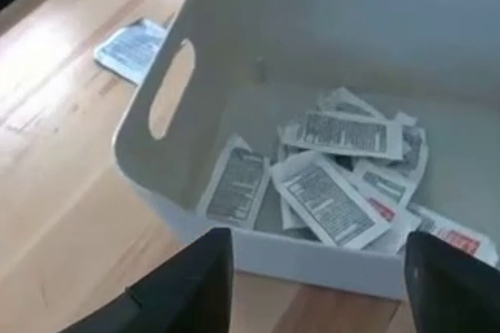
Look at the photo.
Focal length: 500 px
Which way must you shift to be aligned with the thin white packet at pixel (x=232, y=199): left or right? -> left
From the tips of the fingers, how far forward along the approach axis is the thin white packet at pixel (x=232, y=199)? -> 15.5 centimetres
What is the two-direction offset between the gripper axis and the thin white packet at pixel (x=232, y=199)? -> left: 3.7 centimetres, down: 5.1 centimetres
